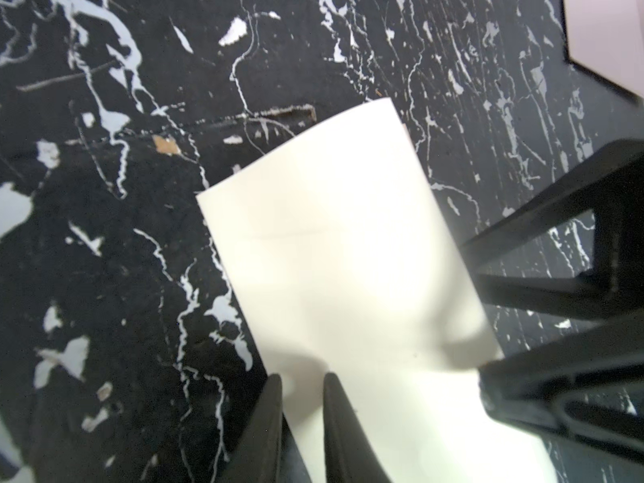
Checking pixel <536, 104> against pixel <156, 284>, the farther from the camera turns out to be pixel <536, 104>.
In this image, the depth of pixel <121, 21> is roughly 8.5 cm.
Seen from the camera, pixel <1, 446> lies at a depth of 6.6 cm.
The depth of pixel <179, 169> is 8.9 cm.
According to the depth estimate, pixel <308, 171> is 10.2 cm from the camera.
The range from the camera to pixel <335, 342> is 9.8 cm.
